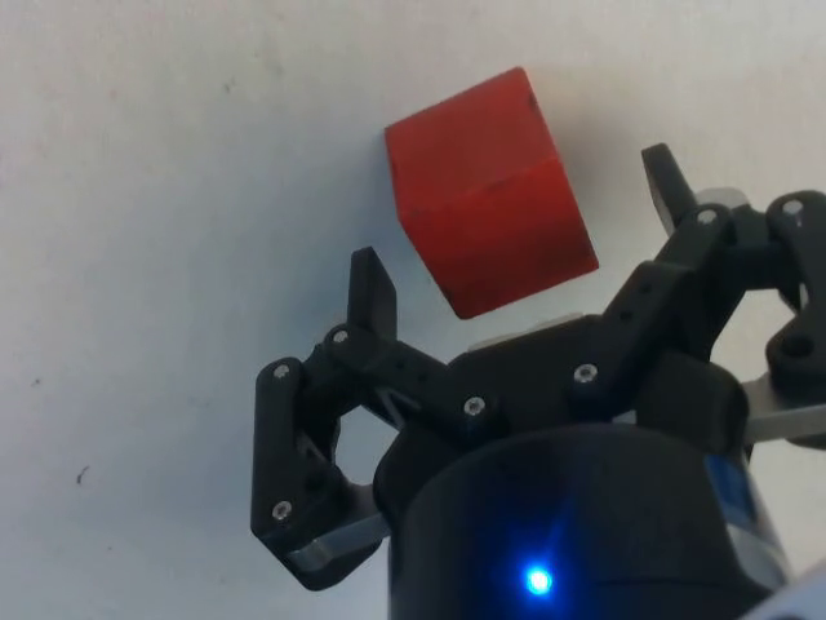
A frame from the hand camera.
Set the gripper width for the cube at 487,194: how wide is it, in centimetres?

about 4.8 centimetres

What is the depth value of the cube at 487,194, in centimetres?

about 22.1 centimetres

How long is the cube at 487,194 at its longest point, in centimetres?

about 6.8 centimetres

